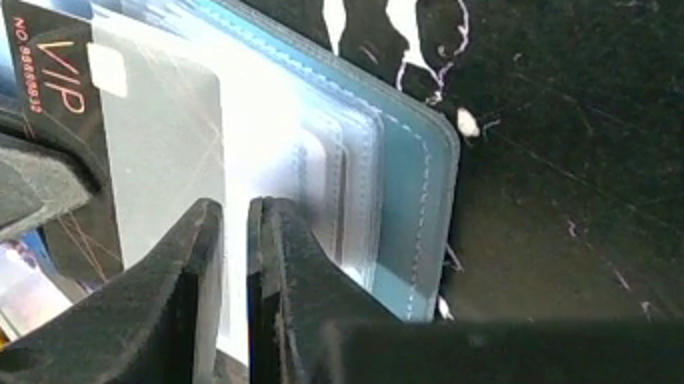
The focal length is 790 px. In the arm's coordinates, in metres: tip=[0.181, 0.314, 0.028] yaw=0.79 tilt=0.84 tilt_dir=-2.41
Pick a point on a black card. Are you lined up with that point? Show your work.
Black card: pixel (63, 105)
Spot straight below the gripper: (258, 194)
Offset right in the image ≈ -0.050 m
Offset up in the image ≈ -0.005 m (as if seen from straight overhead; perspective puts the point's pixel above the landing spot)
Image right, in the arm's axes = (cos(yaw), sin(yaw)) = (cos(0.79), sin(0.79)) = (0.704, 0.710)
Image up, in the arm's axes = (-sin(yaw), cos(yaw)) = (-0.710, 0.704)
Move = offset right × image right + offset up × image up = -0.050 × (0.704, 0.710) + (-0.005) × (-0.710, 0.704) = (-0.032, -0.039) m
Goal = tip + move = (0.181, 0.314) + (-0.032, -0.039) = (0.149, 0.275) m
Length of the move = √((-0.032)² + (-0.039)²) = 0.050 m
Lined up (within 0.02 m)? 0.050 ≥ 0.02, so no
